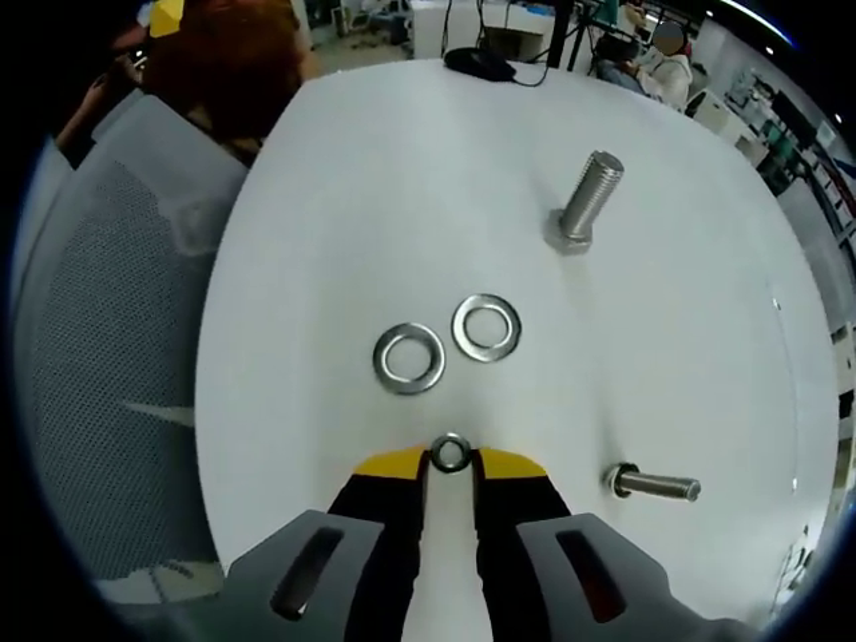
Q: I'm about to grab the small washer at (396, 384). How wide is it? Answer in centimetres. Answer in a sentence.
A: The span of the small washer at (396, 384) from edge to edge is 3.5cm.
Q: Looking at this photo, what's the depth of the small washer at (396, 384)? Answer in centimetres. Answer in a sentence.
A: Looking through the camera, the small washer at (396, 384) is about 13.5cm away.
